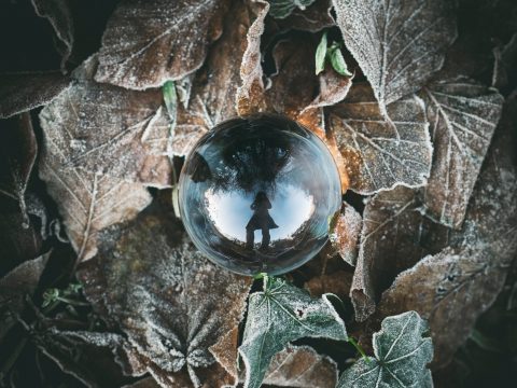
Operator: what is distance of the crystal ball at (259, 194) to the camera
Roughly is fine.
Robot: 41 centimeters
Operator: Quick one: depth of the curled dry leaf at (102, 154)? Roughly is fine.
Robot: 47 centimeters
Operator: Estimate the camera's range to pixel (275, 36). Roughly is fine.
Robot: 49 centimeters
